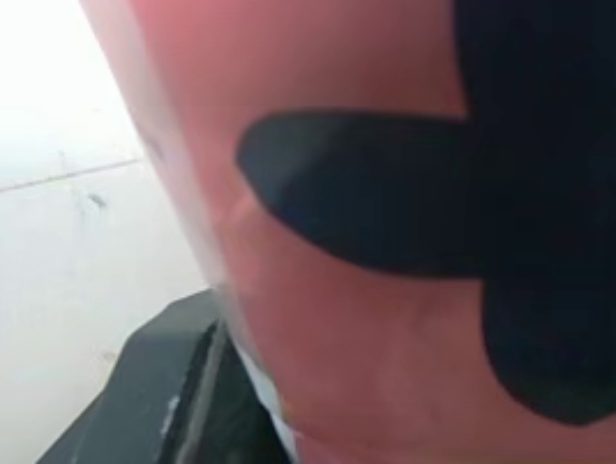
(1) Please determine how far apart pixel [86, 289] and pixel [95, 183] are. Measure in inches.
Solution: 0.9 inches.
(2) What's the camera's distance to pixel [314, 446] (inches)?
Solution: 2.5 inches.
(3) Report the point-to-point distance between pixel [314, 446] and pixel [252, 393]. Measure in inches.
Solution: 0.3 inches.
